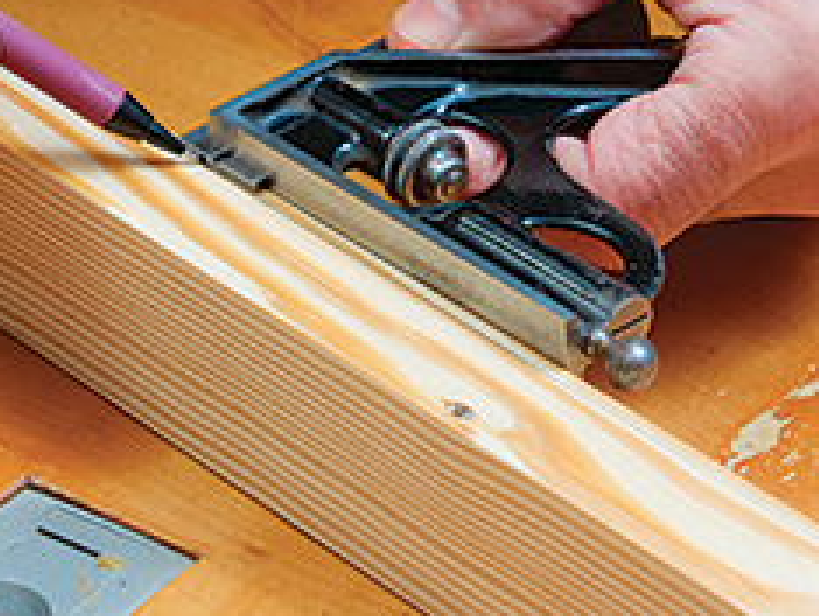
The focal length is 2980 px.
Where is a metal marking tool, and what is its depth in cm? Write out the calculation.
Position in the image: (421, 183)
Edges: (257, 89), (663, 271)
Size in the image = √((663 − 257)² + (271 − 89)²) = 445 px
True size ≈ 8.0 cm
Depth = focal length × true size / size in the image = 2980 × 8.0 / 445 = 53.6 cm
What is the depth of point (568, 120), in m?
0.555
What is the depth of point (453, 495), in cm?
50.0
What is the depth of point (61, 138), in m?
0.557
